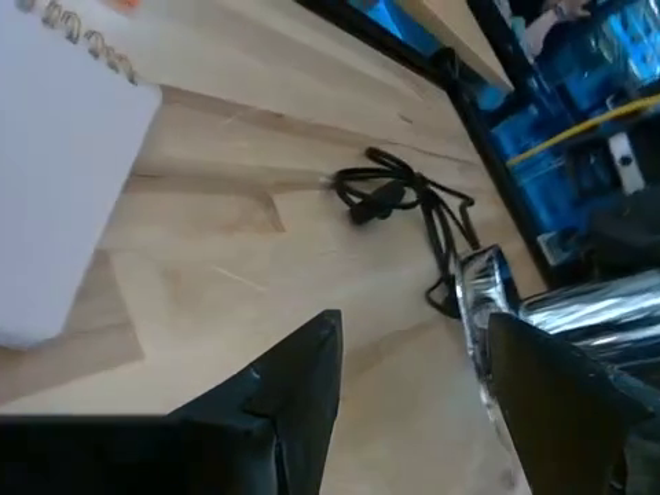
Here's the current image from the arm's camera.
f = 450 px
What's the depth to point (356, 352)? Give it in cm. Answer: Close to 24.9 centimeters.
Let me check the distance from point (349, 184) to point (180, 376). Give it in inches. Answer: Looks like 7.8 inches.
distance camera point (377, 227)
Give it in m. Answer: Somewhere near 0.335 meters.
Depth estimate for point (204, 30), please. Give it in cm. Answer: Roughly 28.2 centimeters from the viewpoint.
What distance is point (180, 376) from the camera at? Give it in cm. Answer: Maybe 16.7 centimeters.
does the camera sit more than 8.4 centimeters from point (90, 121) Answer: yes
